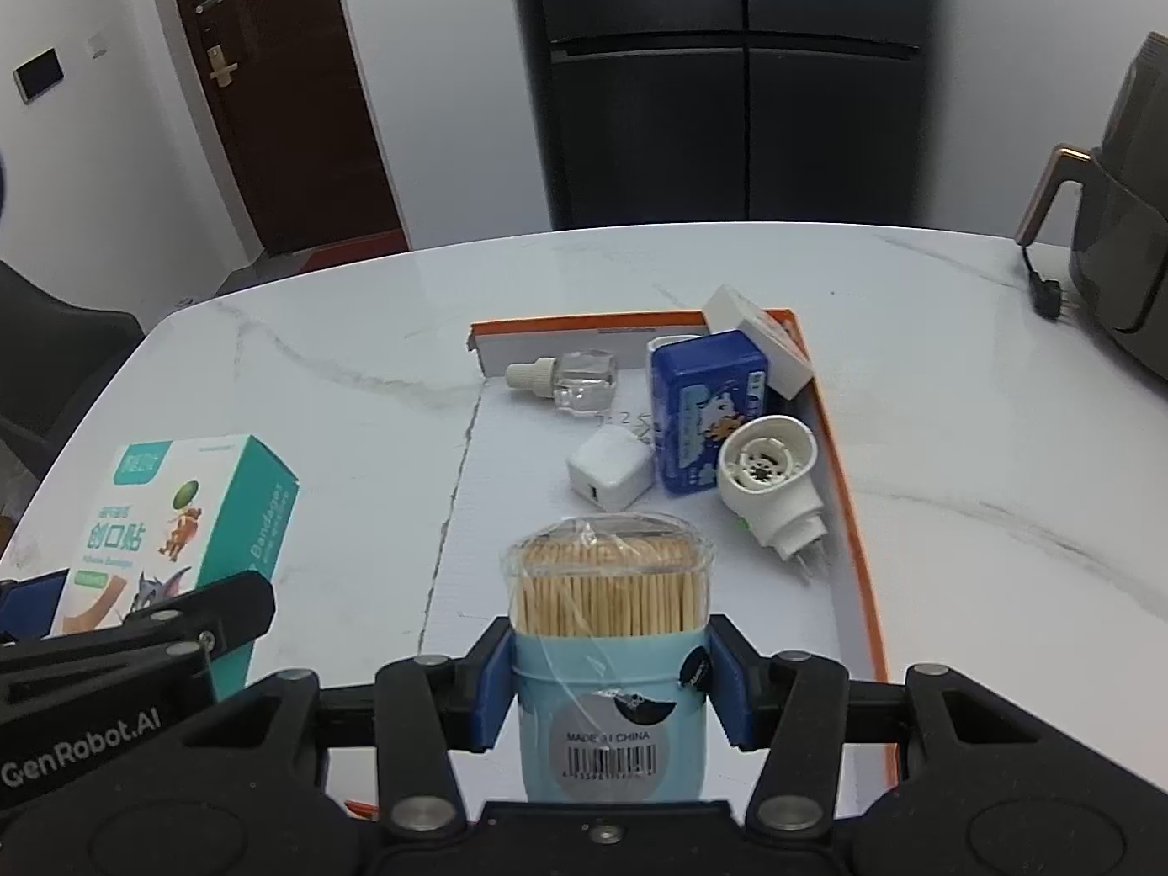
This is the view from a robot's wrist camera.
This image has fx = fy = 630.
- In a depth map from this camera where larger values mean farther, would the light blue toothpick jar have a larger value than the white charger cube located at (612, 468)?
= no
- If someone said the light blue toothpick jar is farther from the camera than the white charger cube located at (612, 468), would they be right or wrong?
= wrong
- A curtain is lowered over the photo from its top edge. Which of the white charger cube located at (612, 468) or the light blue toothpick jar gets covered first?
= the white charger cube
